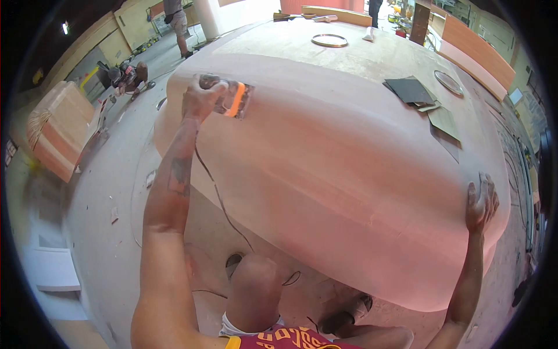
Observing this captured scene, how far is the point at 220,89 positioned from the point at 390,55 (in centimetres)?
62.6

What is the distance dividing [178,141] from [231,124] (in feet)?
0.795

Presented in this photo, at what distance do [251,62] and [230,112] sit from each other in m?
0.234

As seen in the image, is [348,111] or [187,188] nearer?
[187,188]

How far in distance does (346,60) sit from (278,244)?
625 millimetres

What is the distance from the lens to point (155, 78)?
1.962m

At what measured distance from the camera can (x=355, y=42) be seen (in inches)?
21.49

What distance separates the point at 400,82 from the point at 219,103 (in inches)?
20.16

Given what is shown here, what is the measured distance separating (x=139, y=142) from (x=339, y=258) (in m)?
1.778

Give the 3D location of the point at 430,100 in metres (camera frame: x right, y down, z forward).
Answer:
(0.431, -0.205, 0.341)

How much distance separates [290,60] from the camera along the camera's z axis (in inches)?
19.31

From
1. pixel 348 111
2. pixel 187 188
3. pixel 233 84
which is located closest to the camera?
pixel 187 188

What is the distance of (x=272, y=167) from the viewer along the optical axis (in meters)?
0.481

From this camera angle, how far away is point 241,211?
0.554 m

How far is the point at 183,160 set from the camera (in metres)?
0.297

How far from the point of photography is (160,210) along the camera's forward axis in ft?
0.779

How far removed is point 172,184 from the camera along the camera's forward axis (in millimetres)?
262

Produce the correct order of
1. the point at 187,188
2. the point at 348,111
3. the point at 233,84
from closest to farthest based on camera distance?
1. the point at 187,188
2. the point at 348,111
3. the point at 233,84

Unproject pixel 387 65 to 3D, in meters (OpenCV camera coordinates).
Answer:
(0.361, -0.357, 0.441)

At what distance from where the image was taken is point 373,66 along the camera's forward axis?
0.443m

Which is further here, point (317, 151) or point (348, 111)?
point (317, 151)

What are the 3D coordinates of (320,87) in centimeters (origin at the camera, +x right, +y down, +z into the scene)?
(10.1, -20.9, 39.9)
